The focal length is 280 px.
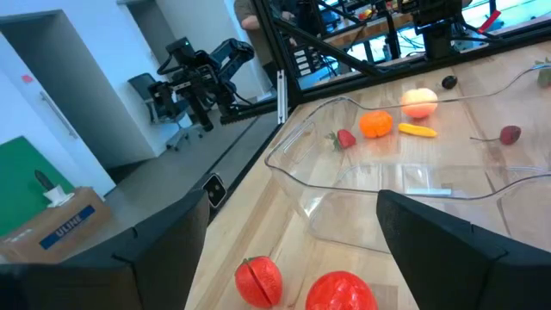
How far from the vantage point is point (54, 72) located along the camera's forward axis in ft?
9.732

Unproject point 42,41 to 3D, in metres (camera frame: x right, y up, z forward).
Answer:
(-2.361, 1.146, 2.830)

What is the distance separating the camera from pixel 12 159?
7.315 feet

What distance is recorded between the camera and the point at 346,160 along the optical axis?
0.440 meters

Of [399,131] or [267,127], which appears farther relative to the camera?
[267,127]

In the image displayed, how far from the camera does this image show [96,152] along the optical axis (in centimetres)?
337.7

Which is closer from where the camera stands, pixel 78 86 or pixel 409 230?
pixel 409 230

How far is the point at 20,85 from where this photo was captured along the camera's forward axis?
238.2 cm

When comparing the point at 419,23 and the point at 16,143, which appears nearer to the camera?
the point at 419,23

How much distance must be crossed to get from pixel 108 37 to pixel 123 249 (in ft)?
12.084

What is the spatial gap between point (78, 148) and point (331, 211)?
303.4cm

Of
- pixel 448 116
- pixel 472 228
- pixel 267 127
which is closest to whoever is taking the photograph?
pixel 472 228

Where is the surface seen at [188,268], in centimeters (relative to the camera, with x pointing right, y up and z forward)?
(-2.6, -3.4, 8.4)

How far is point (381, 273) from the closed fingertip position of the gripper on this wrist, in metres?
0.192

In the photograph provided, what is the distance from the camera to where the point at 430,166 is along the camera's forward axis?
0.350 metres

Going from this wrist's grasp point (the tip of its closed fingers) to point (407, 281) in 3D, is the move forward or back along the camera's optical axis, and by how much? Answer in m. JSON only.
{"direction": "back", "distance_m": 0.019}

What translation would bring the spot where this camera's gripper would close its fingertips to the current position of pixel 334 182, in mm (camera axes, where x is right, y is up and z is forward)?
(77, -22, 295)

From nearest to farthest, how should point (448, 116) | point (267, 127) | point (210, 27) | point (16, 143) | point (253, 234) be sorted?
point (253, 234) < point (448, 116) < point (267, 127) < point (16, 143) < point (210, 27)

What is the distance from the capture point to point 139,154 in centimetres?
329.9

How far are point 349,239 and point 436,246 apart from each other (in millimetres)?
239

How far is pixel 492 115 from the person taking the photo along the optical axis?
0.388 metres

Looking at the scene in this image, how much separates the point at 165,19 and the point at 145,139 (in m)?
1.564

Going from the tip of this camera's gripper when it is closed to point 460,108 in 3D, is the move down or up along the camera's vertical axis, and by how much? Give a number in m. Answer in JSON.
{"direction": "up", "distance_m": 0.091}

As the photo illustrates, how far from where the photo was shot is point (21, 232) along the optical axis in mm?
2024

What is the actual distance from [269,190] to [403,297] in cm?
26.1

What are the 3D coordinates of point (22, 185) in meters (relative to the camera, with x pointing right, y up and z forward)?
(-2.041, -0.258, 2.253)

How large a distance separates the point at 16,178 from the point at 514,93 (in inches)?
119.90
